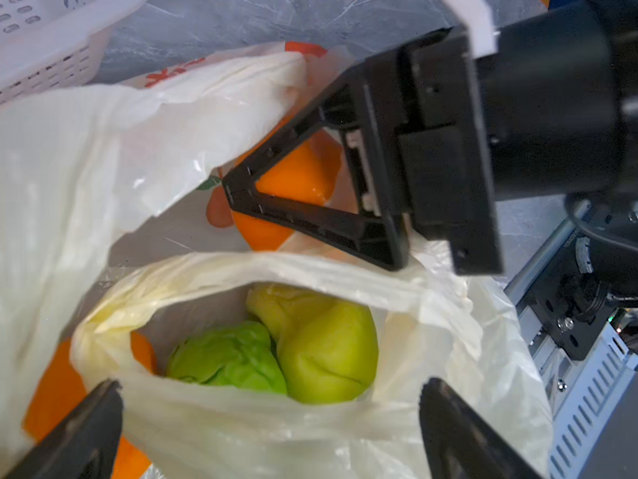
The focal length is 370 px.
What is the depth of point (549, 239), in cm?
37.2
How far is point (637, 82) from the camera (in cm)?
9.6
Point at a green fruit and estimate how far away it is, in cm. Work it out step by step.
Location: (225, 357)
Edges: (177, 347), (274, 359)
Apparent size = sqrt((274 - 177)^2 + (359 - 347)^2) = 98 px
Physical size: about 5.9 cm
Depth = focal length * physical size / apparent size = 370 * 5.9 / 98 = 22.3 cm
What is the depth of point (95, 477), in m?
0.08
